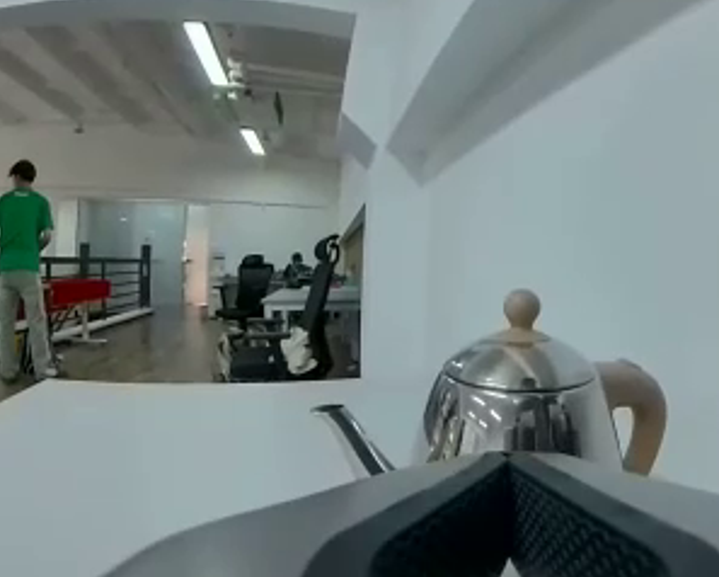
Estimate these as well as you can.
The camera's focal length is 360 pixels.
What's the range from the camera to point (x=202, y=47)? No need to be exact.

110 inches

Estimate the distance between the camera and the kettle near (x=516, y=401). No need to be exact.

7 inches

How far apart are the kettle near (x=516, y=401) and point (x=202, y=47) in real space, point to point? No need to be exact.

141 inches

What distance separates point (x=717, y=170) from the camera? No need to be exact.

9 inches

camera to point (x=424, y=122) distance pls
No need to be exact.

43 inches

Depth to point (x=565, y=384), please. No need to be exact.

7 inches

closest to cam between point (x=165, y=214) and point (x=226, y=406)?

point (x=226, y=406)

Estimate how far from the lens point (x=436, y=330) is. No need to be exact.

47 inches

